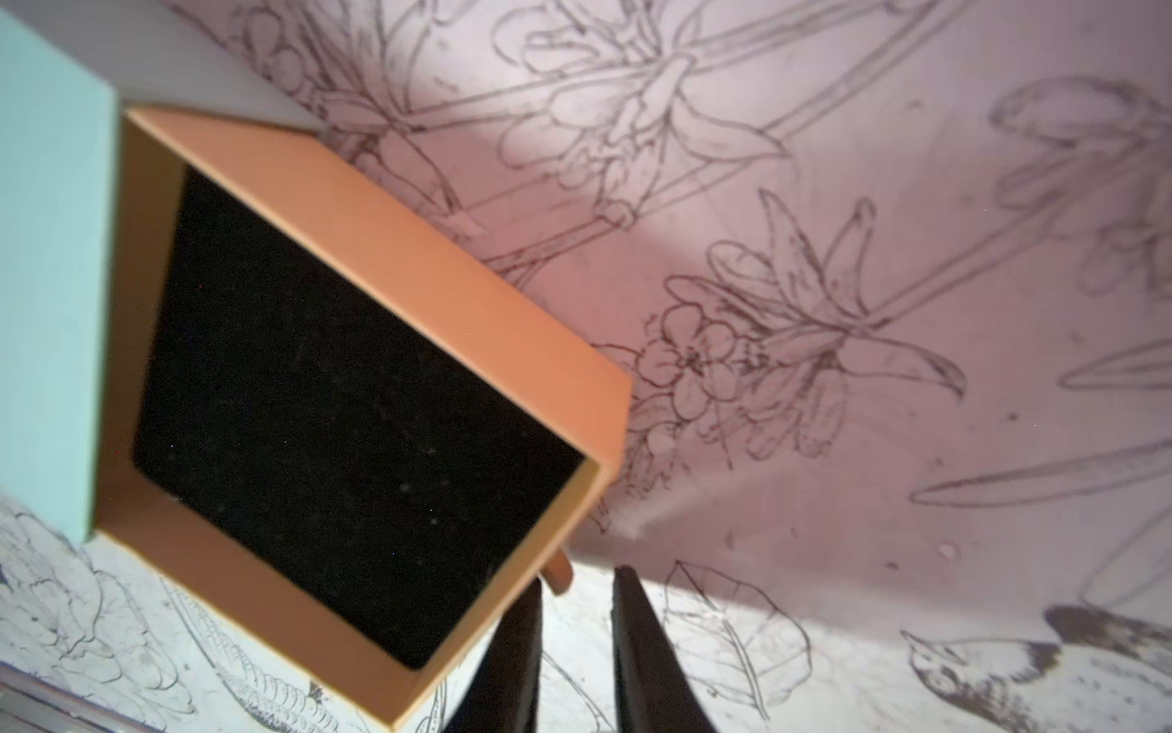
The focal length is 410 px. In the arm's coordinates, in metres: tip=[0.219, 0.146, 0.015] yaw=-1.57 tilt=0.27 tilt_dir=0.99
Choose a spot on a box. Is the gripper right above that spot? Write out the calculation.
Box: pixel (140, 110)
Going straight down, the gripper lands at: (587, 560)
Error right in the picture ≈ -0.054 m
Error up in the picture ≈ 0.090 m
Picture right, in the arm's axes = (cos(yaw), sin(yaw)) = (cos(-1.57), sin(-1.57)) = (0.001, -1.000)
Picture up, in the arm's axes = (-sin(yaw), cos(yaw)) = (1.000, 0.001)
Move = error right × picture right + error up × picture up = -0.054 × (0.001, -1.000) + 0.090 × (1.000, 0.001) = (0.090, 0.054) m
New position = tip + move = (0.219, 0.146) + (0.090, 0.054) = (0.309, 0.200) m
Length of the move = √(0.090² + 0.054²) = 0.105 m
Lined up (within 0.02 m)? 0.105 ≥ 0.02, so no
